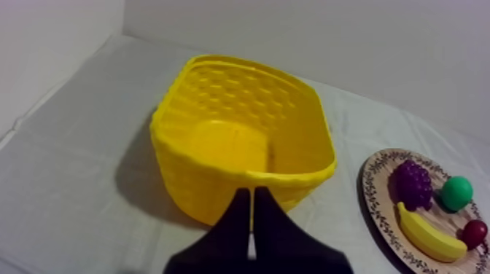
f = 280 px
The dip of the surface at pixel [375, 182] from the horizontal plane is 5°.
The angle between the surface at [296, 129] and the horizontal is 77°.
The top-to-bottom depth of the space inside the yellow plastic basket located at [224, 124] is 11.3 centimeters.
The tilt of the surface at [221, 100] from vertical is 7°.
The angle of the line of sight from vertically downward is 52°.
